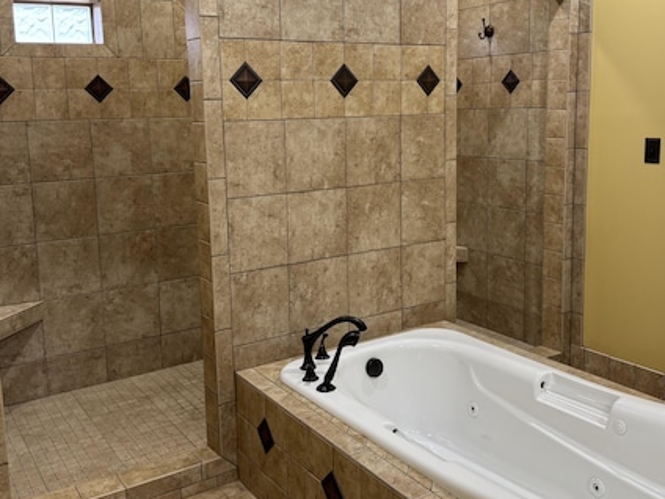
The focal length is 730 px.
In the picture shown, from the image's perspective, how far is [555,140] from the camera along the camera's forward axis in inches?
143

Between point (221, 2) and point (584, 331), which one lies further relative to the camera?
point (584, 331)

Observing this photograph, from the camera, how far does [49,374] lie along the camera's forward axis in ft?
12.6

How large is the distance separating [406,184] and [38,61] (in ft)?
6.29

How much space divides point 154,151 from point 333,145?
4.37 ft

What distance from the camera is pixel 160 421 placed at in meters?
3.50

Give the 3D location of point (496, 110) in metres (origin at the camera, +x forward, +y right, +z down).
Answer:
(4.22, 0.95, -0.81)

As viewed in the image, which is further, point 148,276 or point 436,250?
point 148,276

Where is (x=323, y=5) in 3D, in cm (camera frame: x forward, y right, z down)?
(290, -3, -98)

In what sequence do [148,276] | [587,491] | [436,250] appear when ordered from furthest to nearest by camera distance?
[148,276], [436,250], [587,491]

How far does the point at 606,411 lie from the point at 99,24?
9.77 ft

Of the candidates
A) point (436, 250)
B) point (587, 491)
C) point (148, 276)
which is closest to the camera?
point (587, 491)

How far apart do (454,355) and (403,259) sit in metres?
0.50

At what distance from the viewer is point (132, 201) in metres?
3.93

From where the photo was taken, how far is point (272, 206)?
2.94 metres

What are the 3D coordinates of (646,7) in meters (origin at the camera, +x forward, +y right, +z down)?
(3.22, 1.40, -1.08)

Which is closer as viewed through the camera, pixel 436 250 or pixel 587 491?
pixel 587 491

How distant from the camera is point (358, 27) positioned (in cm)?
300

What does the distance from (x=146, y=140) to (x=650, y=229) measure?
2.56 m

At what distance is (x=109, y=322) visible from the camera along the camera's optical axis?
156 inches

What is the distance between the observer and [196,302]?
4.21 m

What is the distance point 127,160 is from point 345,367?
1748 mm

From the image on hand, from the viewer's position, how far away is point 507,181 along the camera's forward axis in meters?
4.22
